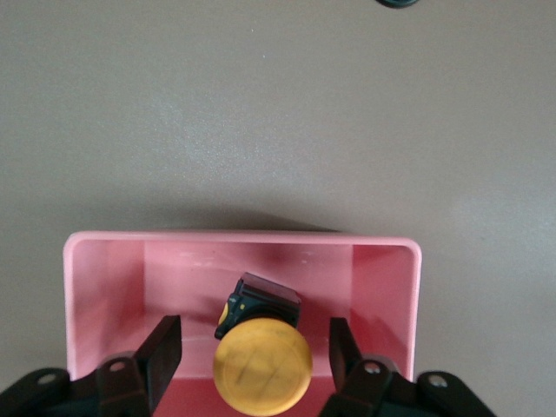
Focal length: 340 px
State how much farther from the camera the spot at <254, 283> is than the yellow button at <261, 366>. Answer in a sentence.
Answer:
It's 59 millimeters farther away.
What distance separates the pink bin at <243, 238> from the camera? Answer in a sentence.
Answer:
The camera is 138 millimeters from the pink bin at <243, 238>.
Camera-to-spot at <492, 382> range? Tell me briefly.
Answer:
Approximately 225 millimeters.
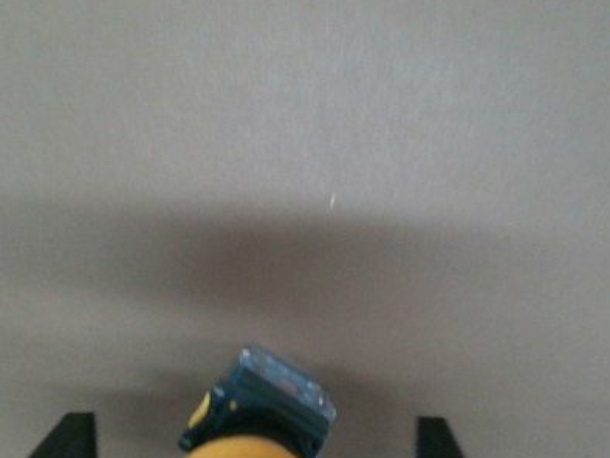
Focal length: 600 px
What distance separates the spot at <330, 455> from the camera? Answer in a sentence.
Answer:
The camera is 214 millimeters from the spot at <330, 455>.
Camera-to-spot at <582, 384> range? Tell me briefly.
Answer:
Approximately 210 millimeters.
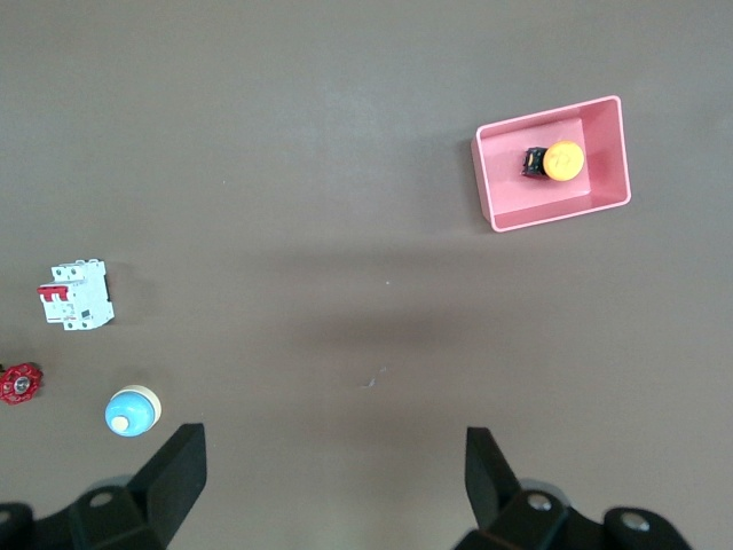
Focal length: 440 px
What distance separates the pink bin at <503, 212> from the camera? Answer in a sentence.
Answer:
The camera is 523 millimeters from the pink bin at <503, 212>.
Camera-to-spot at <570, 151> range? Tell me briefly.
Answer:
Approximately 432 millimeters.
